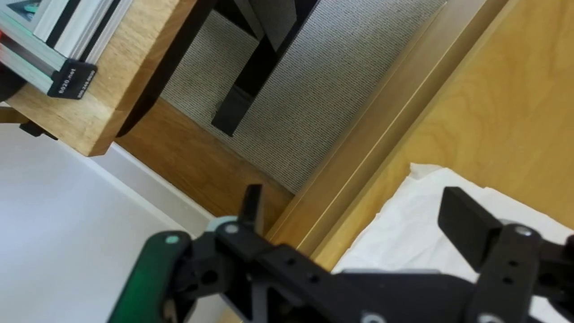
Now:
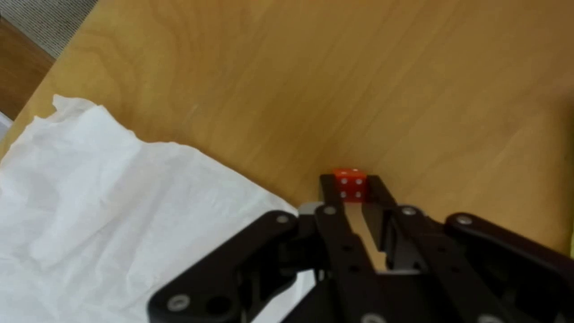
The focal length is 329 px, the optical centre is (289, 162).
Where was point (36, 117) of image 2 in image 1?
[406, 177]
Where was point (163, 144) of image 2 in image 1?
[479, 187]
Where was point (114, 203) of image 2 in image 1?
hidden
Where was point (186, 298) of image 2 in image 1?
on the gripper
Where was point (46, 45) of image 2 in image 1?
[171, 102]
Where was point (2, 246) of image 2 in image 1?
[372, 256]
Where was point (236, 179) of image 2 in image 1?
[523, 206]
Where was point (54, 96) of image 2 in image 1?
[411, 163]
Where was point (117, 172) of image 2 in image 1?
hidden
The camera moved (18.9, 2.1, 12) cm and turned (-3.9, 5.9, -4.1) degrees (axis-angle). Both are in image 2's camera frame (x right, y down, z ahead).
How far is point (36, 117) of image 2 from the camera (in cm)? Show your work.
Same point in image 1: (406, 177)
Lens distortion: small
Without the rotation = (406, 177) rotated by (3.9, -5.9, 4.1) degrees = (368, 161)
Parallax in x = 368 - 36 = 332 px
Pixels from centre = 368 - 289 = 79 px
Depth = (focal length × move right - pixels from centre × move ahead) / parallax = (329 × 18.9 - 79 × 12) / 332 = (6218.1 - 948) / 332 = 5270.1 / 332 = 15.9 cm
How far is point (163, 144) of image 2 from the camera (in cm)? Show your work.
Same point in image 1: (479, 187)
Lens distortion: small
Without the rotation = (479, 187) rotated by (3.9, -5.9, 4.1) degrees = (434, 175)
Parallax in x = 434 - 163 = 271 px
Pixels from centre = 434 - 289 = 145 px
Depth = (focal length × move right - pixels from centre × move ahead) / parallax = (329 × 18.9 - 145 × 12) / 271 = (6218.1 - 1740) / 271 = 4478.1 / 271 = 16.5 cm
